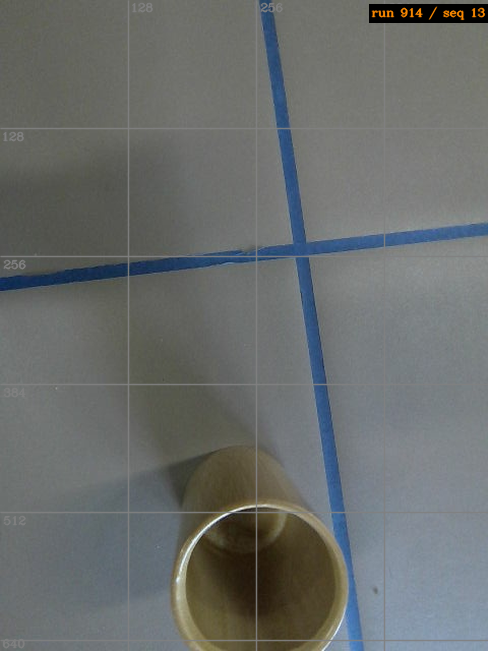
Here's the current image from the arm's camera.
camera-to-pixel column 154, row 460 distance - 13.5 in
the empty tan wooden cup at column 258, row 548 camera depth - 13.2 in
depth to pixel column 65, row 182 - 13.7 in
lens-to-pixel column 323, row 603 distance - 9.1 in
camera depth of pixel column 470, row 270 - 14.5 in
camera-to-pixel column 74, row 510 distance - 13.3 in
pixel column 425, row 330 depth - 14.3 in
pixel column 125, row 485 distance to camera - 13.4 in
